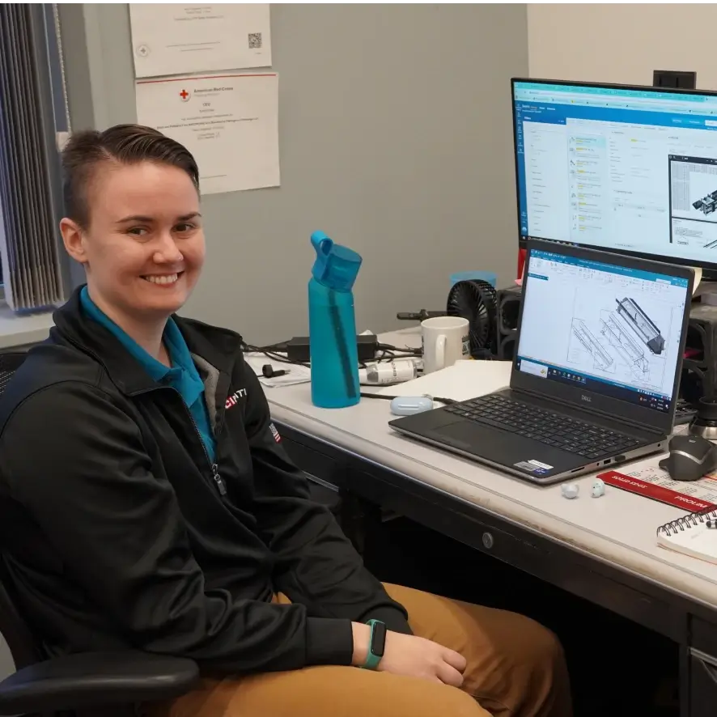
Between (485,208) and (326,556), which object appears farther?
(485,208)

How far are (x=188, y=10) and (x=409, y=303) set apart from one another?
2.80ft

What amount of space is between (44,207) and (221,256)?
0.37 meters

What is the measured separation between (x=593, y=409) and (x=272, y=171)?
921mm

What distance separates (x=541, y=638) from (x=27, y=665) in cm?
72

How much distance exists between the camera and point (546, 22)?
8.07 feet

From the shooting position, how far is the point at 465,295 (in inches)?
82.5

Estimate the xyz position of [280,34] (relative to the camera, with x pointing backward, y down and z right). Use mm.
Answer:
(-2127, -671, -162)

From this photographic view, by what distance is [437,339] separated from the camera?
6.32ft

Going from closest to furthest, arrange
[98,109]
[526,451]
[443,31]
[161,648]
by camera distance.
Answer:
[161,648]
[526,451]
[98,109]
[443,31]

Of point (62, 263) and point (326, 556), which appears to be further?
point (62, 263)

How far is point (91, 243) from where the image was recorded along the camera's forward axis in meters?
1.35

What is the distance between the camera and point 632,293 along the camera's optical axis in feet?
5.08

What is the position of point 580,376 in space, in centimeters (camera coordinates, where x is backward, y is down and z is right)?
(-164, 3, 36)

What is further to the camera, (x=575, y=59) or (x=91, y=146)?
(x=575, y=59)

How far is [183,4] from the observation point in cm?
199

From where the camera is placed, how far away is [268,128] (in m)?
2.15

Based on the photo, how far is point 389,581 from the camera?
1.95 m

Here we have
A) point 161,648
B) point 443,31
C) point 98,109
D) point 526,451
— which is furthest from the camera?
point 443,31

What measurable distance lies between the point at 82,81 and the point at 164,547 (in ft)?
3.47

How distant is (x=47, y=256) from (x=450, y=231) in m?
0.96

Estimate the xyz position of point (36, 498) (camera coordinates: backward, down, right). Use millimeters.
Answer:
(-1186, 161, -372)

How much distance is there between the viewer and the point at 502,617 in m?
1.54
